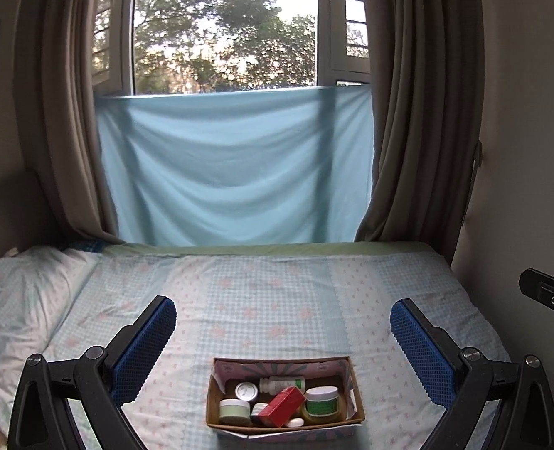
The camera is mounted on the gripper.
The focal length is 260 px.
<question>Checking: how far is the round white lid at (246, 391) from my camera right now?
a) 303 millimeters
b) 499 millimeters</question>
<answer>b)</answer>
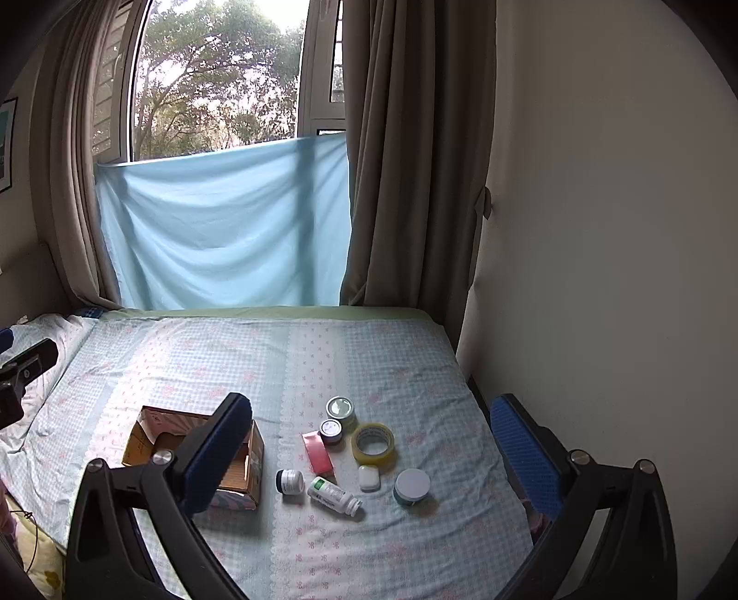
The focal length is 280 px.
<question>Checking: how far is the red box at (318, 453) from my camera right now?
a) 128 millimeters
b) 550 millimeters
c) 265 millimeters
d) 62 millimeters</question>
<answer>b)</answer>
